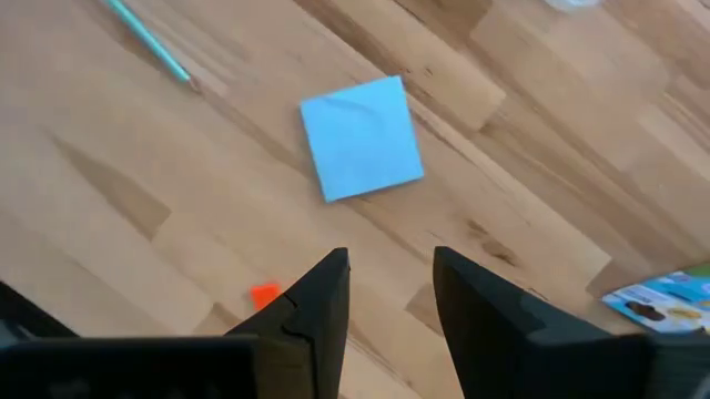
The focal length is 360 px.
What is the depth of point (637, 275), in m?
0.28
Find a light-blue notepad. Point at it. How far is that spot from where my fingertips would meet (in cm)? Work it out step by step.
Where the fingertips would meet: at (395, 261), depth ≈ 10.9 cm
Light-blue notepad: at (363, 137), depth ≈ 26.6 cm
Ahead = object depth - fingertip depth = 26.6 - 10.9 = 15.7 cm
Right of the fingertips ≈ -0.8 cm
Down from the fingertips ≈ -6.5 cm
Total distance = √(ahead² + right² + down²) = √(15.7² + (-0.8)² + (-6.5)²) = 17.0 cm
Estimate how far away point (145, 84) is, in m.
0.27
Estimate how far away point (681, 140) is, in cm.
26.9
